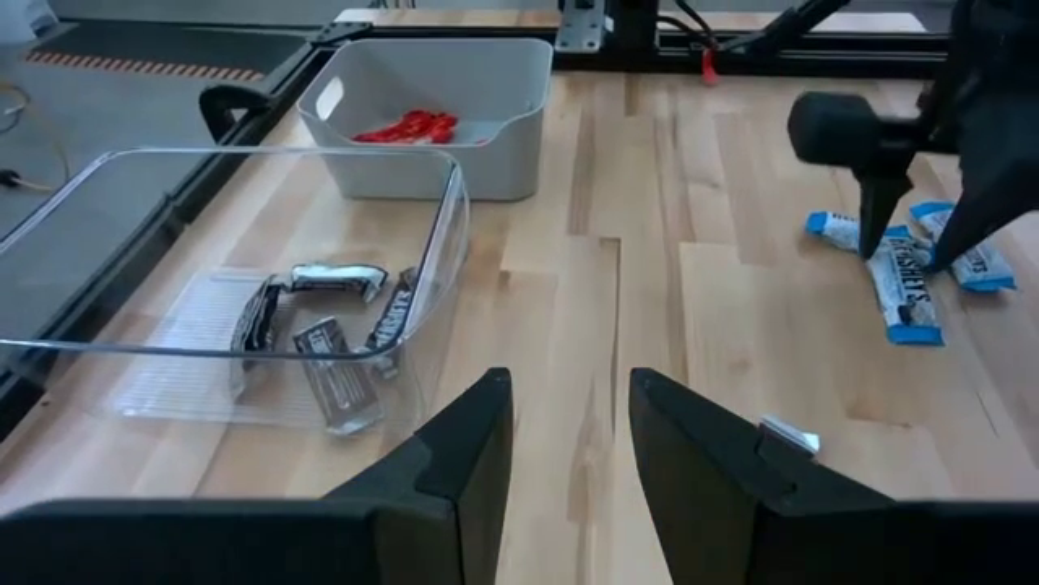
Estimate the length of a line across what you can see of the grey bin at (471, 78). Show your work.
Real span ≈ 19.4 cm
Opposite edges: (299, 108), (540, 121)
Span in pixels = √((540 - 299)² + (121 - 108)²) = 241 px
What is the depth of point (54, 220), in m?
0.307
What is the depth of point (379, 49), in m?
0.484
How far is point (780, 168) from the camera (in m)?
0.456
